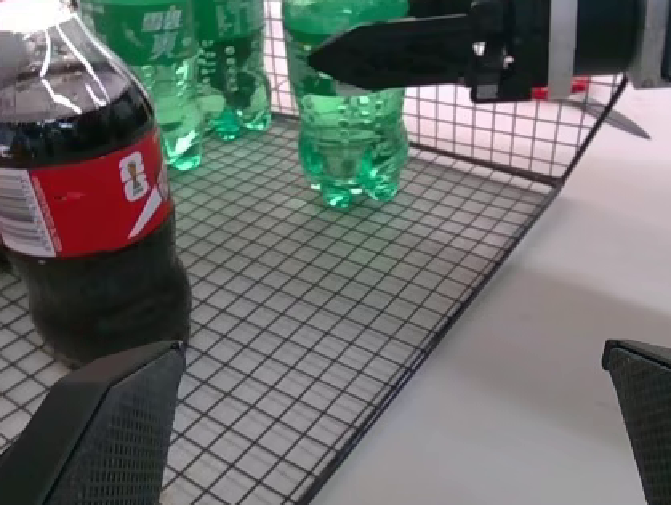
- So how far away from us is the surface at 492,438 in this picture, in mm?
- The depth is 224 millimeters.
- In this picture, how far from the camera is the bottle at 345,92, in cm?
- 30.9 centimeters, roughly.
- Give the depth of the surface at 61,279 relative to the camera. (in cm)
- Roughly 21.3 centimeters.
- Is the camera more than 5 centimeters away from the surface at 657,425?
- Yes
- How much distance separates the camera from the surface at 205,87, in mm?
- Depth: 407 millimeters.
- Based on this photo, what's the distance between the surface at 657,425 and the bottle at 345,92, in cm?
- Around 24.8 centimeters.
